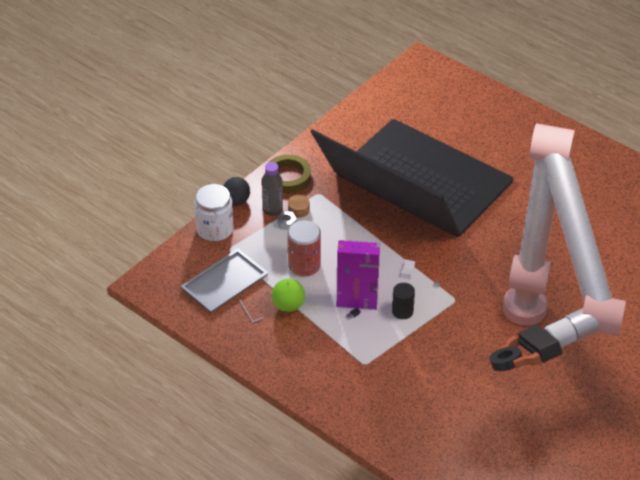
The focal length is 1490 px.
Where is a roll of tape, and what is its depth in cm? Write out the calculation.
Position in the image: (505, 358)
Opposite edges: (491, 364), (521, 354)
Size in pixels = √((521 - 491)² + (364 - 354)²) = 32 px
Physical size ≈ 6.2 cm
Distance from the camera = focal length · physical size / size in pixels = 1490 · 6.2 / 32 = 288.7 cm
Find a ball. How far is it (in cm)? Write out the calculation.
Position in the image: (238, 190)
Opposite edges: (232, 177), (244, 202)
Size in pixels = √((244 - 232)² + (202 - 177)²) = 28 px
Physical size ≈ 6.5 cm
Distance from the camera = focal length · physical size / size in pixels = 1490 · 6.5 / 28 = 345.9 cm
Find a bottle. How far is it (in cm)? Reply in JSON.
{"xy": [272, 190], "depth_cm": 340.1}
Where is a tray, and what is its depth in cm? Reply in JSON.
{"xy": [224, 281], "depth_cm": 331.0}
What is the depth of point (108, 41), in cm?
515.4
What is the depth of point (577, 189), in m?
2.979
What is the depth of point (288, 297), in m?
3.205
